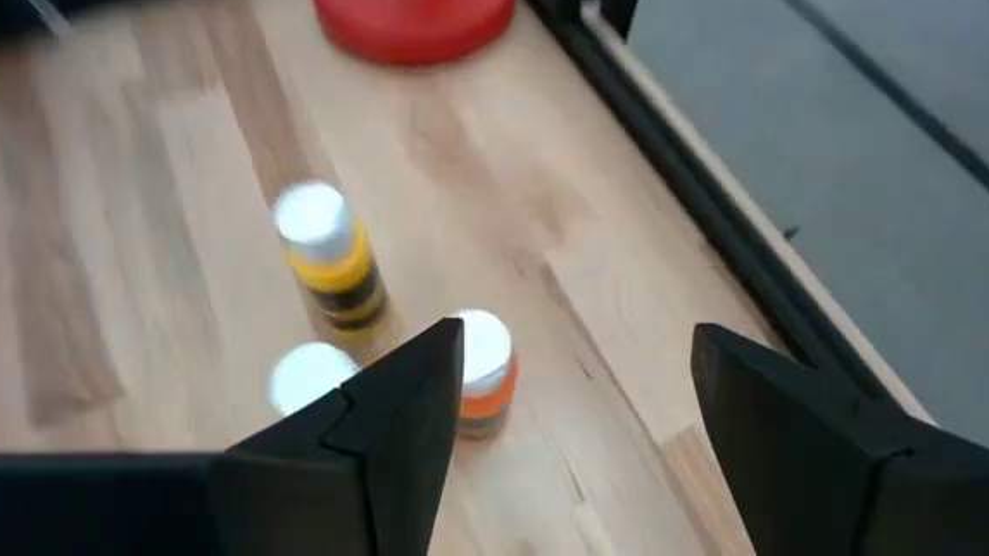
1. Nudge the orange-labelled paint bottle at (478, 363) a little rightward in the picture: are the yellow-labelled bottle at (327, 252) and the orange-labelled paint bottle at (478, 363) then closer together or further apart?
[A] further apart [B] closer together
[A]
2. Which side of the orange-labelled paint bottle at (478, 363), left or right as the camera sees it, would you poke so that it slides closer to the yellow-labelled bottle at (327, 252)?
[A] right [B] left
[A]
3. Sweeping upward from the bottom border of the picture, would the yellow-labelled bottle at (327, 252) be reached after the orange-labelled paint bottle at (478, 363)?
[A] no [B] yes
[B]
4. Sorting by position in the frame with the highest in the image listed first, which of the orange-labelled paint bottle at (478, 363) or the yellow-labelled bottle at (327, 252) comes first?
[A] the orange-labelled paint bottle [B] the yellow-labelled bottle
[B]
